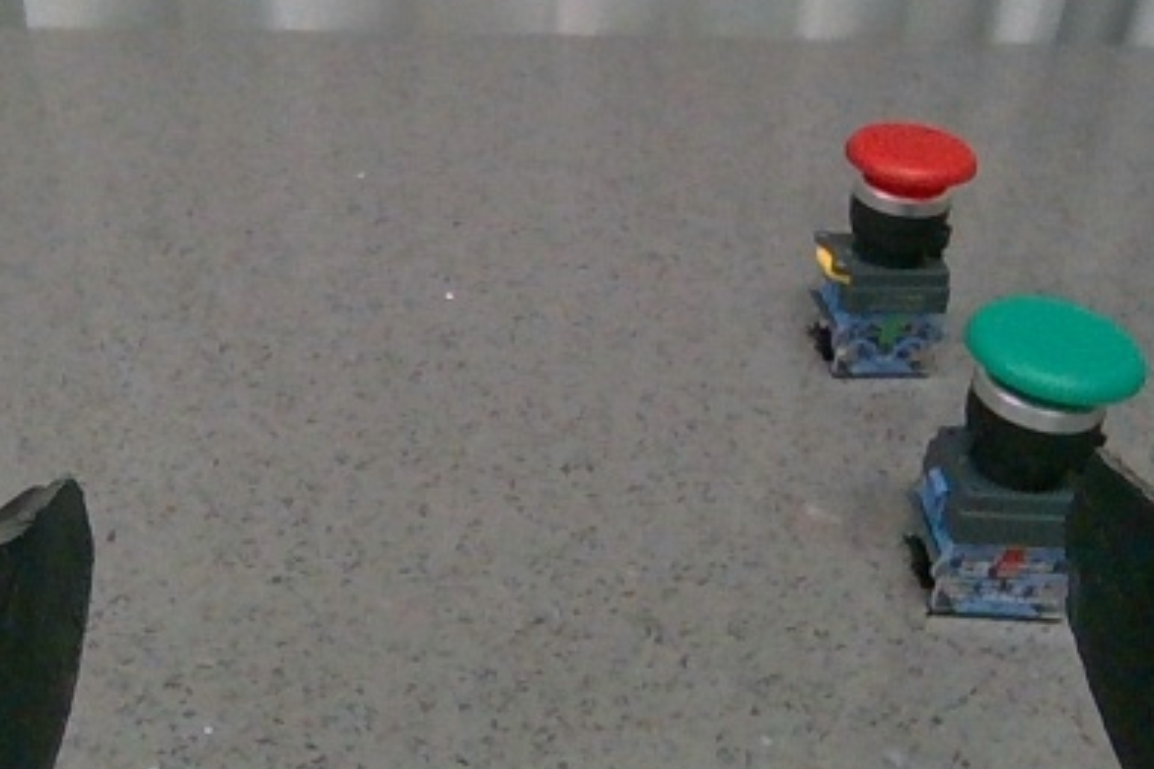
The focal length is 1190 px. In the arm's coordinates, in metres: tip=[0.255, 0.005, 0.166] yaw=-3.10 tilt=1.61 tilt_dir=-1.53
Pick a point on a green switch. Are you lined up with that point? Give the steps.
Green switch: pixel (1051, 356)
Going straight down, the gripper lands: below the image
Error right in the image ≈ 0.128 m
Error up in the image ≈ 0.142 m
Image right, in the arm's axes = (cos(yaw), sin(yaw)) = (cos(-3.10), sin(-3.10)) = (-0.999, -0.042)
Image up, in the arm's axes = (-sin(yaw), cos(yaw)) = (0.042, -0.999)
Move = error right × image right + error up × image up = 0.128 × (-0.999, -0.042) + 0.142 × (0.042, -0.999) = (-0.122, -0.147) m
Target = tip + move = (0.255, 0.005) + (-0.122, -0.147) = (0.133, -0.142) m
Length of the move = √((-0.122)² + (-0.147)²) = 0.191 m
Lined up (within 0.02 m)? 0.191 ≥ 0.02, so no
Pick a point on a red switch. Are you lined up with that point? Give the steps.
Red switch: pixel (909, 158)
Going straight down, the gripper lands: below the image
Error right in the image ≈ 0.130 m
Error up in the image ≈ 0.245 m
Image right, in the arm's axes = (cos(yaw), sin(yaw)) = (cos(-3.10), sin(-3.10)) = (-0.999, -0.042)
Image up, in the arm's axes = (-sin(yaw), cos(yaw)) = (0.042, -0.999)
Move = error right × image right + error up × image up = 0.130 × (-0.999, -0.042) + 0.245 × (0.042, -0.999) = (-0.120, -0.250) m
Target = tip + move = (0.255, 0.005) + (-0.120, -0.250) = (0.135, -0.245) m
Length of the move = √((-0.120)² + (-0.250)²) = 0.277 m
Lined up (within 0.02 m)? 0.277 ≥ 0.02, so no
